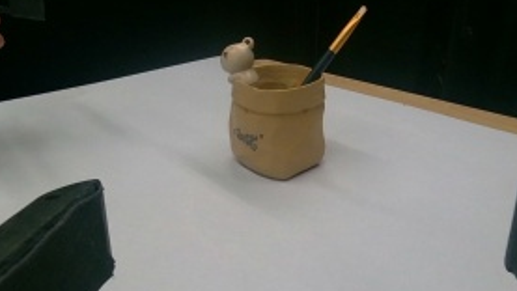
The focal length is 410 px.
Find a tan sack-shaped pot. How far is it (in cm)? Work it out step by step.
Location: (277, 142)
Edges: (230, 121), (321, 121)
Apparent size = 321 − 230 = 91 px
True size ≈ 7.5 cm
Depth = focal length × true size / apparent size = 410 × 7.5 / 91 = 33.8 cm
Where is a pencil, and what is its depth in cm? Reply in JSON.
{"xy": [316, 73], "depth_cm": 31.8}
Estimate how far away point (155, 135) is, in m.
0.43
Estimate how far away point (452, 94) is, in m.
1.68
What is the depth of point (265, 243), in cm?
26.1
